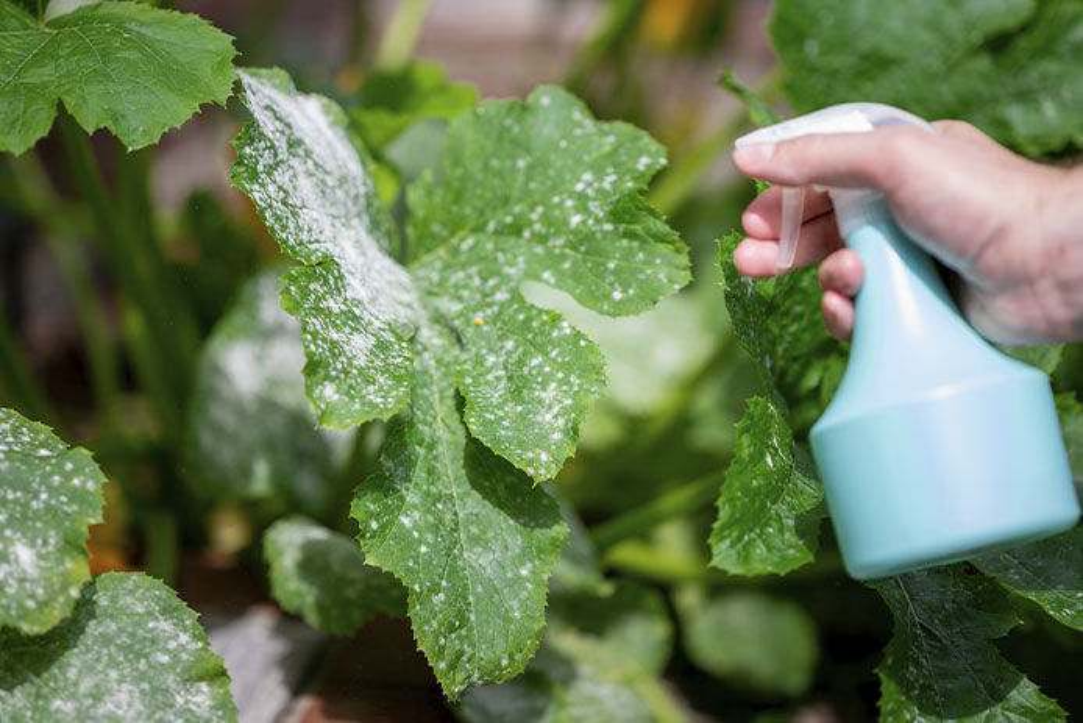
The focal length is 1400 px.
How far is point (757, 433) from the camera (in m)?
0.459
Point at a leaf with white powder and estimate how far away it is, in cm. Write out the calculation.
Pixel: (459, 338)
Edge pixels: (450, 127), (487, 680)
Span in pixels = sqrt((487 - 450)**2 + (680 - 127)**2) = 554 px
Actual span ~ 19.0 cm
Depth = focal length * actual span / span in pixels = 1400 * 19.0 / 554 = 48.0 cm
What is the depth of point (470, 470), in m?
0.476
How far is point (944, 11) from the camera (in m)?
0.598
